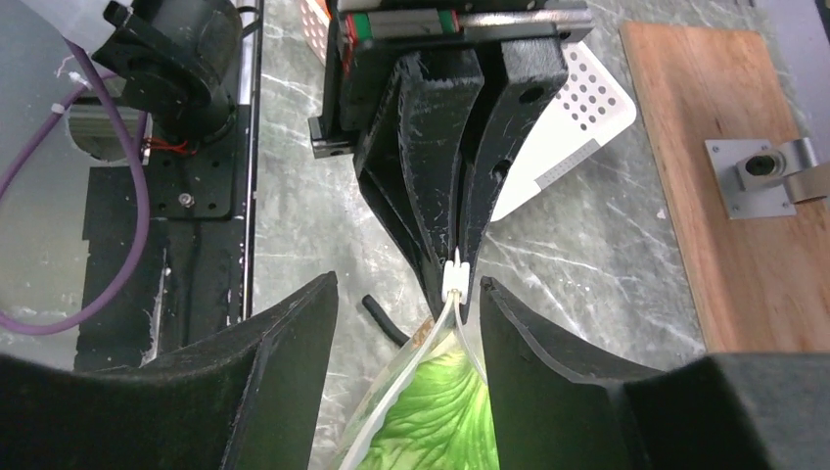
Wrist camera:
Question: whats the distance gripper tips -> the leaf @ [440, 412]
Round it.
Answer: 3 inches

Question: Would a move to the left bring the gripper in line with the slider @ [455, 277]? Reply YES or NO.
Answer: NO

Question: What distance is the short black rod @ [381, 317] from the robot's fingertips? Round it.
Answer: 9 inches

Question: Estimate how far from the lens the slider @ [455, 277] is. Round it.
Answer: 7 inches

